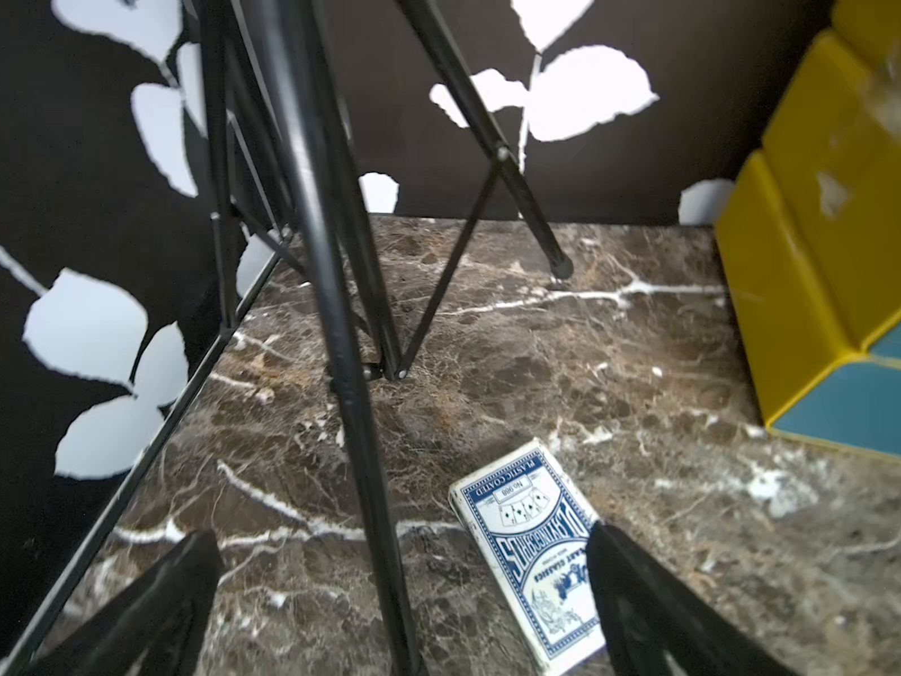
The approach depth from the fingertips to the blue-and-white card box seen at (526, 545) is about 6.8 cm.
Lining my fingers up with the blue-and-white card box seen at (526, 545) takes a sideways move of 6.9 cm right.
